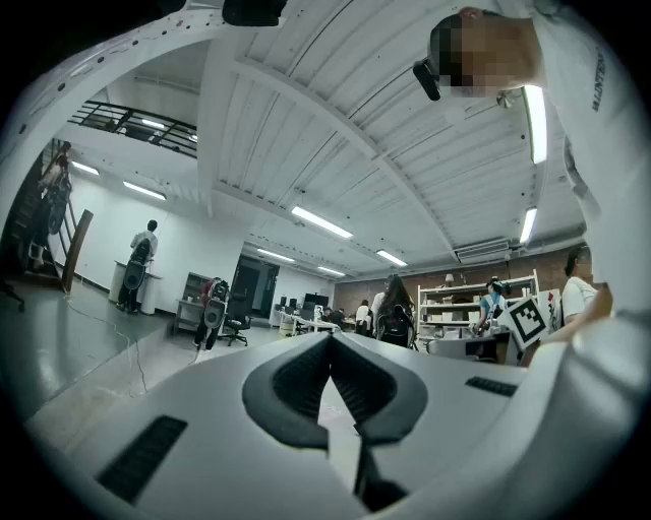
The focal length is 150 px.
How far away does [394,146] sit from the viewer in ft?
4.820

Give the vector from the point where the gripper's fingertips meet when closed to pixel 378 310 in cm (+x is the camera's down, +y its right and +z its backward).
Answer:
(41.6, 46.8, -123.9)

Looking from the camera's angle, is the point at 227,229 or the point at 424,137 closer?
the point at 424,137

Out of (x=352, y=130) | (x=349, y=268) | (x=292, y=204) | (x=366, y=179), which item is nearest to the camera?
(x=352, y=130)

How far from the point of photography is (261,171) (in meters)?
2.036

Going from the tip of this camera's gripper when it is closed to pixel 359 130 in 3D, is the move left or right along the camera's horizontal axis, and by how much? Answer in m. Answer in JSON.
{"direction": "right", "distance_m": 0.324}

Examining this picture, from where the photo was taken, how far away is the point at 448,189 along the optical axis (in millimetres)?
1834

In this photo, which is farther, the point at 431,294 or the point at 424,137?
the point at 431,294

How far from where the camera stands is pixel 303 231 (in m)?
3.623

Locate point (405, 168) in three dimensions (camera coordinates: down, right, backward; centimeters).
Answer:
(-119.7, 101.1, -170.3)

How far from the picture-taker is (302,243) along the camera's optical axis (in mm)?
4273

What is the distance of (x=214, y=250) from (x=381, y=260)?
14.394ft

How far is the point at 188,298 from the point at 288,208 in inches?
105.76

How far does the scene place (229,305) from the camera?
3.082 metres

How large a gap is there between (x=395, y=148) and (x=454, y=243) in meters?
2.987

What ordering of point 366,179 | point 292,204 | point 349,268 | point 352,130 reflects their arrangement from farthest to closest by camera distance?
point 349,268 → point 292,204 → point 366,179 → point 352,130

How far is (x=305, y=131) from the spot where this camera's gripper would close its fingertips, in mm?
2038

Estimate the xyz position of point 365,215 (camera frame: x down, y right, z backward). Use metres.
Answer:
(-0.834, 0.720, -2.799)

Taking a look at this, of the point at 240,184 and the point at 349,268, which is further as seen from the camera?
the point at 349,268

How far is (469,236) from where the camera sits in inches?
105.82

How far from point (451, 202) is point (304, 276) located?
4.581m

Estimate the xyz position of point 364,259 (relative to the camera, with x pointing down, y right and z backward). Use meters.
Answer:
(-0.009, 1.150, -4.683)

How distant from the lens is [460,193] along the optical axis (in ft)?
6.028

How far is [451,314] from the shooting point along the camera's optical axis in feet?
9.921

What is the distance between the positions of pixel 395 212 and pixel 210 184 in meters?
3.161

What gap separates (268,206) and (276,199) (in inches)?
7.94

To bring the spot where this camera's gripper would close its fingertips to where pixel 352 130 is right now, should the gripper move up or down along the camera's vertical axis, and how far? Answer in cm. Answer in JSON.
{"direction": "up", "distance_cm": 131.0}
